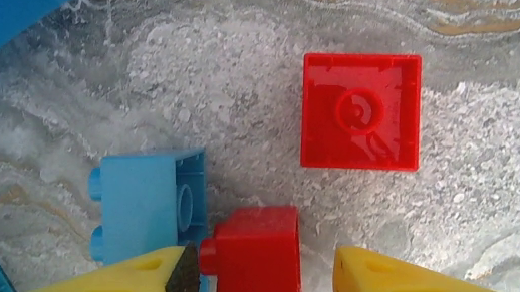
(1) In the image, which vertical direction moves the gripper toward the light blue brick located at (144, 205)?
Solution: Up
(2) With respect to the light blue brick located at (144, 205), does the red brick located at (253, 275) appear down or up in the frame?
Solution: Down
(3) Is rightward gripper motion going to take it away from the light blue brick located at (144, 205)? Reply YES or NO.
Solution: YES
